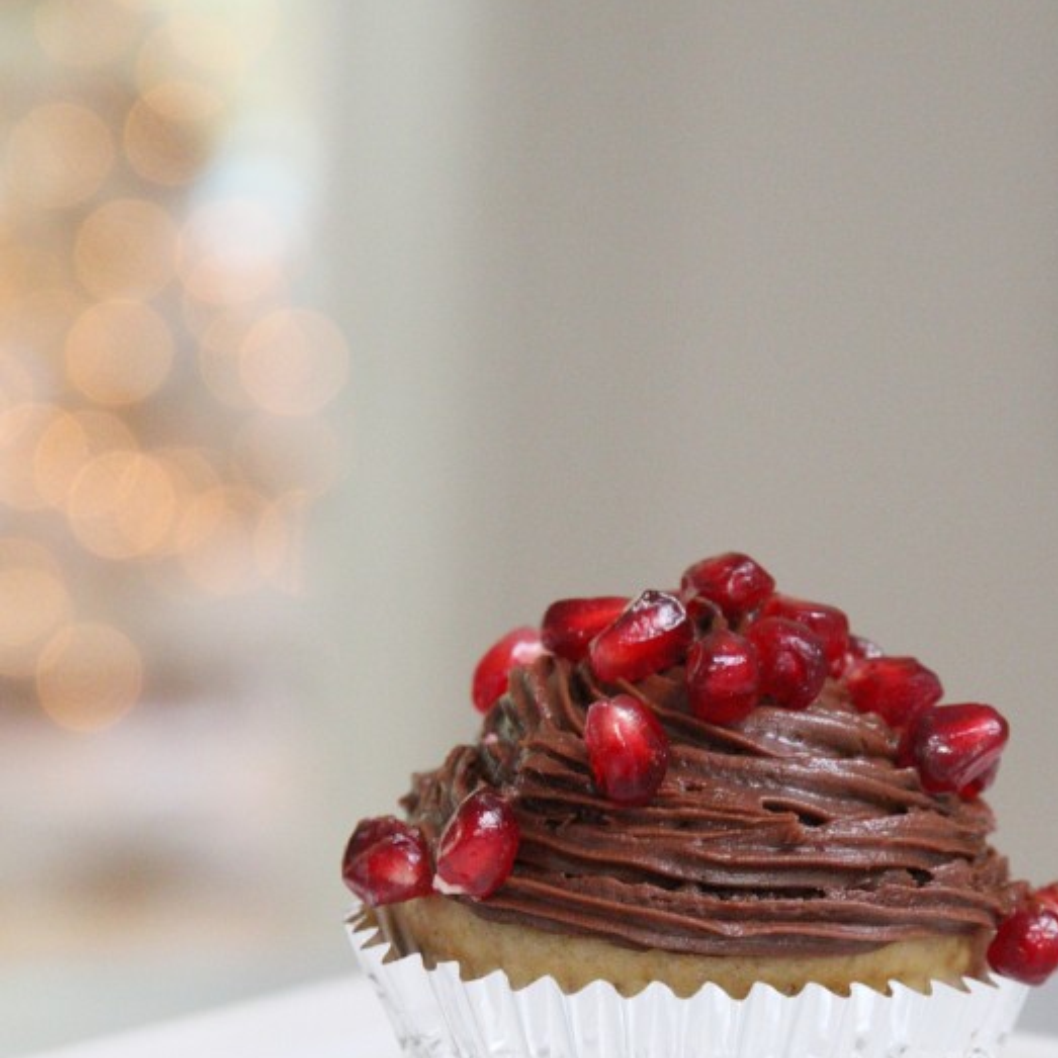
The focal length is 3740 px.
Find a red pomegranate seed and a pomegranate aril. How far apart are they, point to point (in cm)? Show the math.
Red pomegranate seed: at (626, 749), depth ≈ 37.2 cm
Pomegranate aril: at (478, 846), depth ≈ 37.4 cm
Difference in the image plane ≈ 1.8 cm
Depth difference = 37.4 − 37.2 = 0.2 cm
Distance = √(difference in the image plane² + depth difference²) = √(1.8² + 0.2²) = 1.8 cm
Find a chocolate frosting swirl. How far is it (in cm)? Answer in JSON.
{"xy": [725, 826], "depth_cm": 37.7}
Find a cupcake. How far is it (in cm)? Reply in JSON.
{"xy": [702, 929], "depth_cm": 37.4}
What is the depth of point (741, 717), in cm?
38.2
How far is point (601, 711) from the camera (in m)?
0.373
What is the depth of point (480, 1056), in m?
0.386
